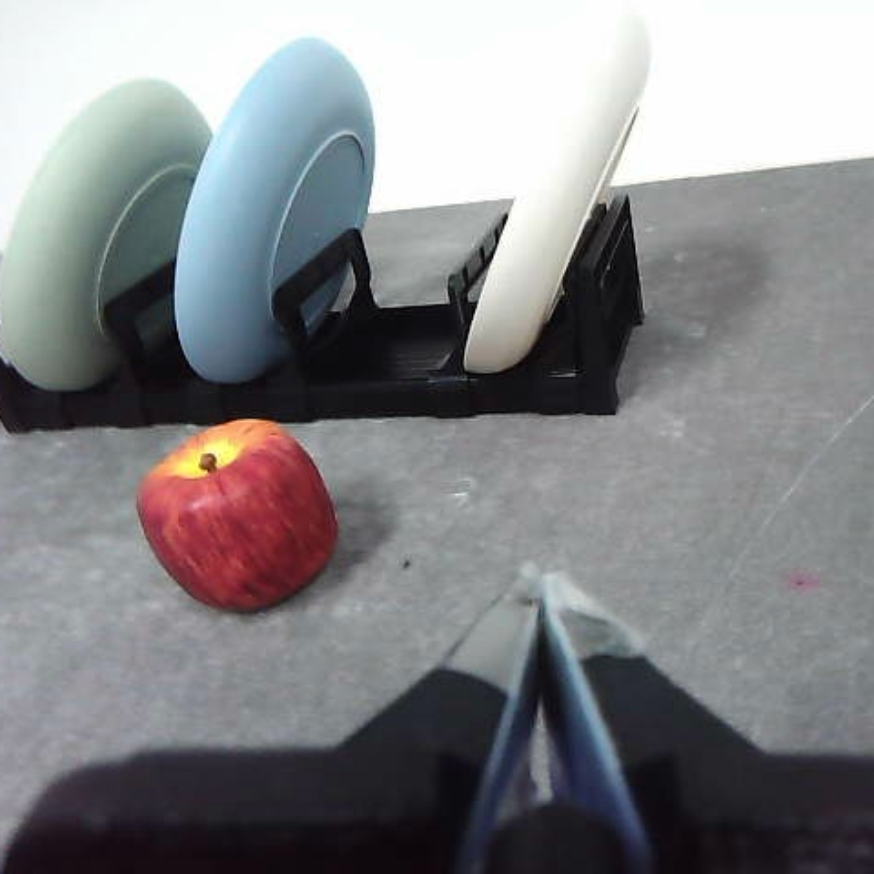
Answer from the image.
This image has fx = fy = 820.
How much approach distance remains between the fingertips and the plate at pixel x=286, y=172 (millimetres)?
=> About 296 millimetres along the axis.
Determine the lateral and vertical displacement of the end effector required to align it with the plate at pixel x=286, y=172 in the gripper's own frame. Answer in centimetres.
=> The sideways and vertical offset from the gripper's axis to the plate at pixel x=286, y=172 is 12.1 centimetres to the left and 4.7 centimetres up.
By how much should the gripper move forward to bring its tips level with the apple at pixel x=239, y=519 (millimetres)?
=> Around 160 millimetres to go.
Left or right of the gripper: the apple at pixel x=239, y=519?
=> Hmm, left.
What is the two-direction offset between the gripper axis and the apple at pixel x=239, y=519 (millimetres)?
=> It's 113 millimetres to the left and 69 millimetres down.
